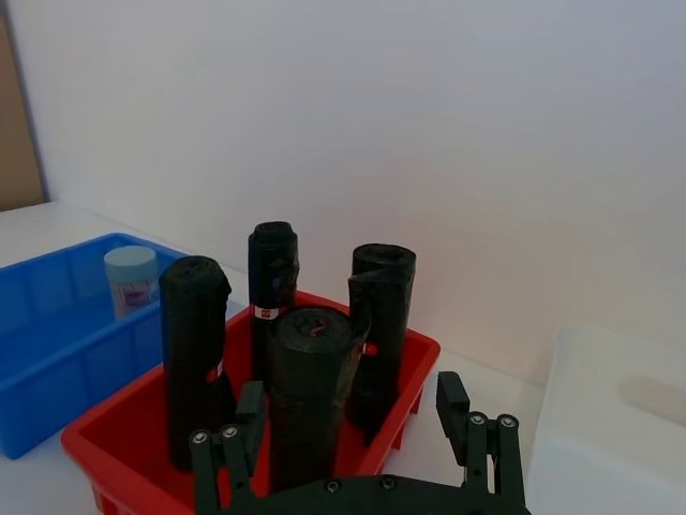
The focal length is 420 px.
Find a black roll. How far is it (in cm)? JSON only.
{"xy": [194, 284], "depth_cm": 24.8}
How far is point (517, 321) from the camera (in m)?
0.436
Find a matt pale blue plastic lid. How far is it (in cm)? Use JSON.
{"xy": [132, 263], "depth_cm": 42.9}
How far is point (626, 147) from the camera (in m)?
0.340
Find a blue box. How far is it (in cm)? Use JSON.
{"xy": [68, 354], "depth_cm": 32.0}
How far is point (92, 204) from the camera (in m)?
0.737
